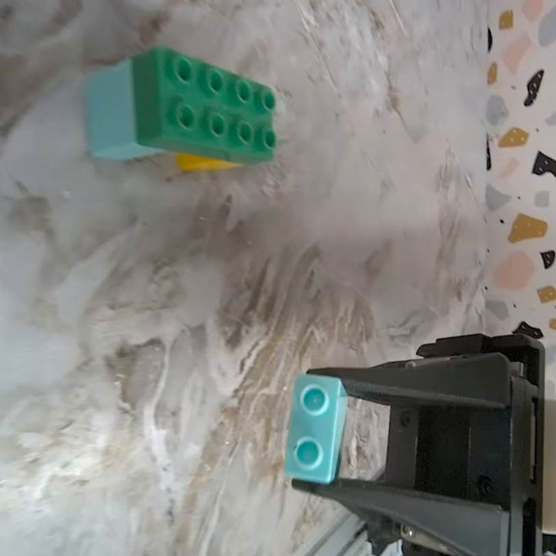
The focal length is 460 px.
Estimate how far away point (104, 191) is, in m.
0.22
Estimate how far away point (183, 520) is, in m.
0.27
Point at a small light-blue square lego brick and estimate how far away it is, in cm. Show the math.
Location: (316, 428)
Edges: (289, 425), (342, 432)
Apparent size = sqrt((342 - 289)**2 + (432 - 425)**2) = 53 px
Physical size ~ 1.8 cm
Depth = focal length * physical size / apparent size = 460 * 1.8 / 53 = 15.6 cm
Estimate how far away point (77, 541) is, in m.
0.22
